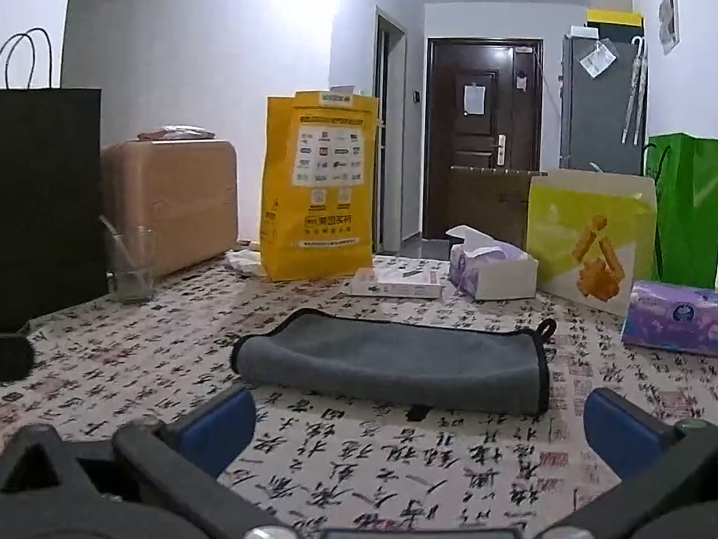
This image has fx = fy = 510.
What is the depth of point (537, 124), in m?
4.898
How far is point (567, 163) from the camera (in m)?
3.287
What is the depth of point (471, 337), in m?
0.567
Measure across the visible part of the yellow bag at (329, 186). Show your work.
Physical span ≈ 18.8 cm
Endpoints: (262, 184), (371, 188)
Span in pixels = sqrt((371 - 262)^2 + (188 - 184)^2) = 109 px
